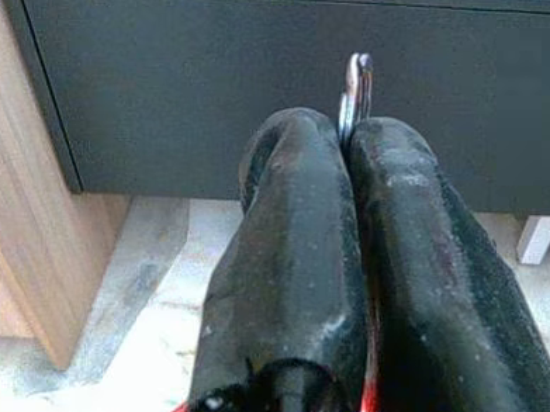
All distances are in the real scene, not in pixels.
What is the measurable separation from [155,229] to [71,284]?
240 millimetres

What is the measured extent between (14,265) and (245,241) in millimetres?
733

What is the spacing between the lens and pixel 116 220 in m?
1.036

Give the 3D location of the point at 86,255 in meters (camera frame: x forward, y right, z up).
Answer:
(0.931, -0.299, -0.075)

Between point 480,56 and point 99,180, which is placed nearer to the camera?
point 480,56

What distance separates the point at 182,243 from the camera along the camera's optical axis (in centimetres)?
107.4

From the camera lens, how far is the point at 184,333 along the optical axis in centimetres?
94.4

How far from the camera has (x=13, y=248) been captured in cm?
71.8

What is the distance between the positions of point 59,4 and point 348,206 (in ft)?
2.158

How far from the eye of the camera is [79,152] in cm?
79.1

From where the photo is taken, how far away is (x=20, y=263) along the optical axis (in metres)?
0.736

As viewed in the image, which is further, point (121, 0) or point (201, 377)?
point (121, 0)

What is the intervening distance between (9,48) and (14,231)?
0.219 meters

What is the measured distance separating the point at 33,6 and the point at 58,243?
342 millimetres

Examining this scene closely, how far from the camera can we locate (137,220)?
1116mm

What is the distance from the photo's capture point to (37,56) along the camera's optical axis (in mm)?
681

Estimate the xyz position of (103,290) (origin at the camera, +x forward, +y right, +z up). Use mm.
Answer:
(1002, -292, -141)

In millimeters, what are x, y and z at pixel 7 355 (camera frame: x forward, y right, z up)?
(922, -410, -227)

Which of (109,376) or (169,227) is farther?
(169,227)

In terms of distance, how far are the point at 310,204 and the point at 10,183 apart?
708mm

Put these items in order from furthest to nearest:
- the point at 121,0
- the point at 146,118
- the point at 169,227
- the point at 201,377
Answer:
the point at 169,227
the point at 146,118
the point at 121,0
the point at 201,377

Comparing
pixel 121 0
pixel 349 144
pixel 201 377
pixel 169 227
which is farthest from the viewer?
pixel 169 227

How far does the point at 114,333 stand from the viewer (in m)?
0.946
